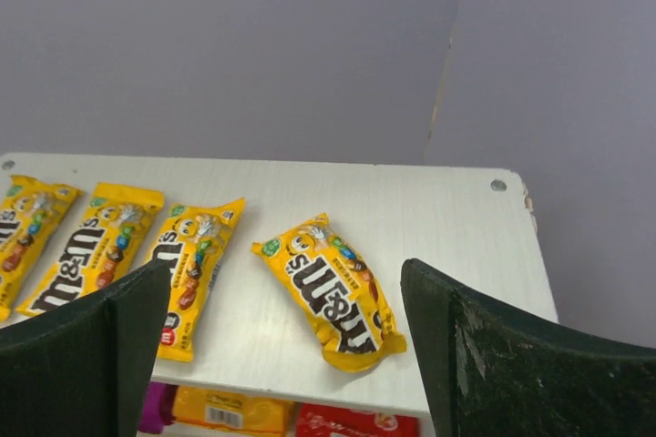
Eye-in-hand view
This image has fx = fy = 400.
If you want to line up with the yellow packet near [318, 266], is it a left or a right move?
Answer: Right.
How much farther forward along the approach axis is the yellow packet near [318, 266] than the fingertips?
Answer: 59 millimetres.
